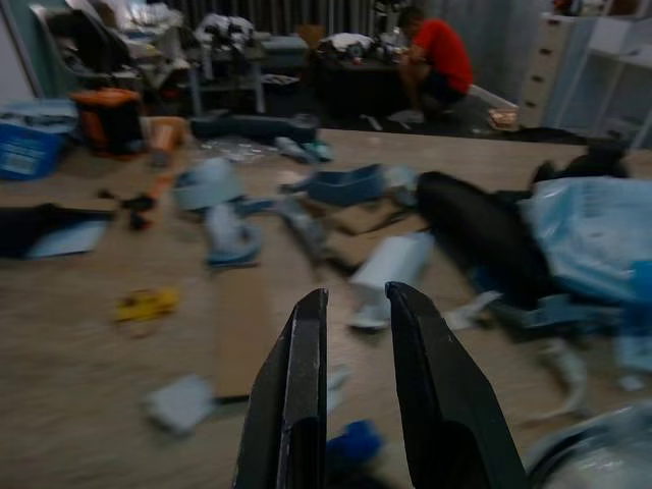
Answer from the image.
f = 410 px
> nearer the camera? point [409, 452] or point [279, 124]
Point [409, 452]
> Range to point [525, 368]?
294 millimeters
> In this image, which is closer: point [39, 222] or point [431, 352]?
Point [431, 352]
